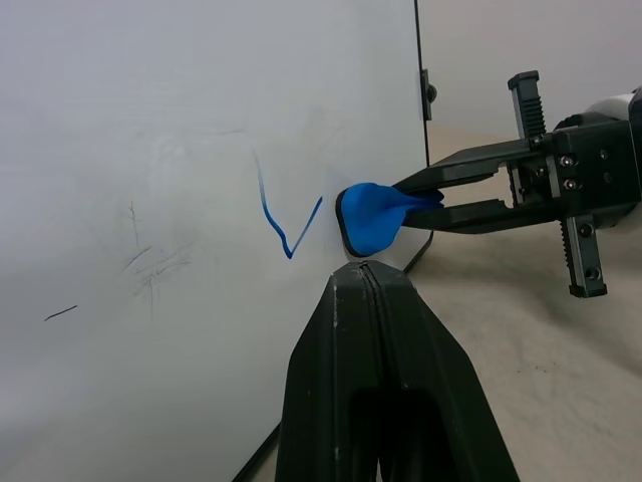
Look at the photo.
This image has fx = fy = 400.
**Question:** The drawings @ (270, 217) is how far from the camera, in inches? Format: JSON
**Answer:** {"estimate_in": 5.8}

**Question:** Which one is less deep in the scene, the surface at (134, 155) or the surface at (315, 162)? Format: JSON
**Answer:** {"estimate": "surface at (134, 155)"}

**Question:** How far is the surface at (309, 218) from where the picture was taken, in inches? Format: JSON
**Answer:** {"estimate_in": 6.6}

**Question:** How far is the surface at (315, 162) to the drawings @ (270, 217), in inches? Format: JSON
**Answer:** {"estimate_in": 1.5}

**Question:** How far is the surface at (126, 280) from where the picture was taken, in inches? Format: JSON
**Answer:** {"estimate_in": 4.1}

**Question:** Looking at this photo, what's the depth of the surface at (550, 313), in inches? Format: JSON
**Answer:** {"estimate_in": 8.8}

